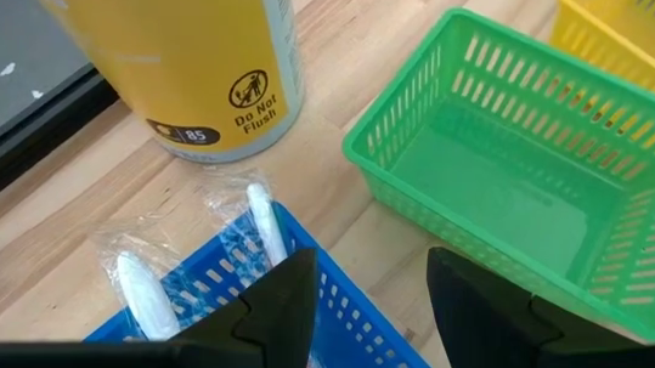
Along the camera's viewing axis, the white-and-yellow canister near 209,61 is 17.2 centimetres out.
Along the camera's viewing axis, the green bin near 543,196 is 22.5 centimetres out.
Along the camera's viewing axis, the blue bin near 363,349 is 17.5 centimetres out.
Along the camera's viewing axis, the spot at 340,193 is 23.5 centimetres out.
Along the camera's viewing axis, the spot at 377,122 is 19.4 centimetres out.
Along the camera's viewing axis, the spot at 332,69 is 27.4 centimetres out.
